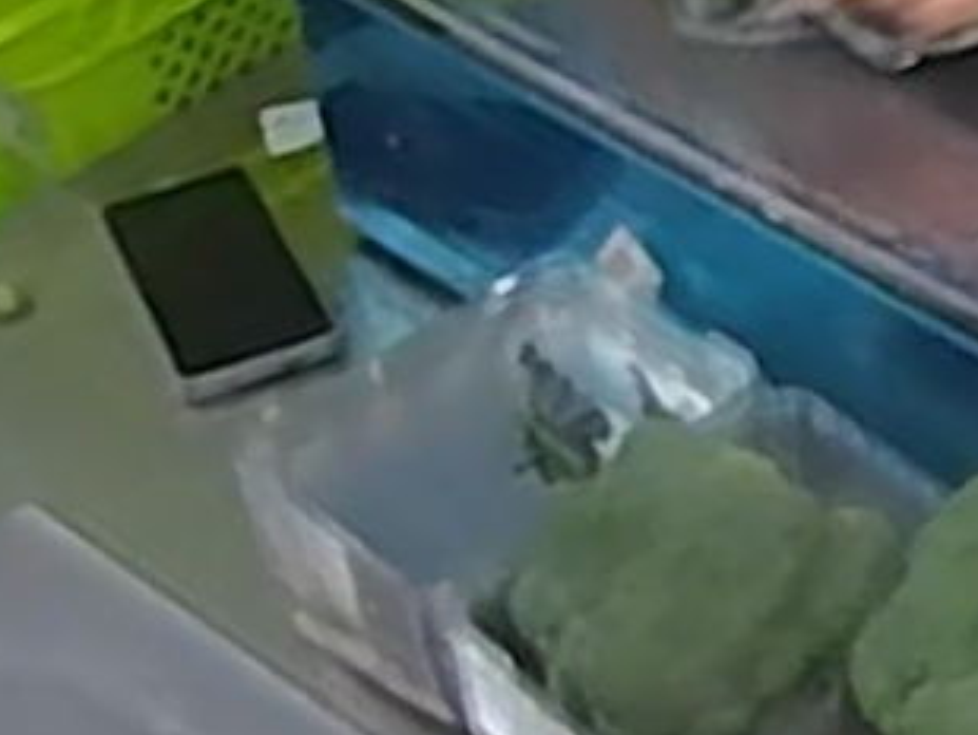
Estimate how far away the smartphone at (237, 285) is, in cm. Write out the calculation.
Edge pixels: (173, 183), (269, 383)
Physical size across the view ≈ 9.9 cm
Apparent size = √((269 - 173)² + (383 - 183)²) = 222 px
Focal length ≈ 2470 px
Depth = focal length · physical size / apparent size = 2470 · 9.9 / 222 = 110.1 cm
